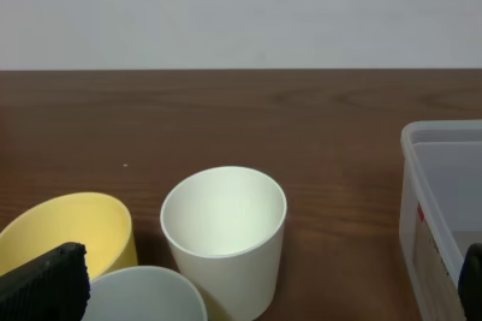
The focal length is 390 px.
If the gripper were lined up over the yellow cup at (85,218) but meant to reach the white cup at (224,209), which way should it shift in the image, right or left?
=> Right.
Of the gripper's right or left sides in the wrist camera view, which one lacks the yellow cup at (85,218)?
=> Right.
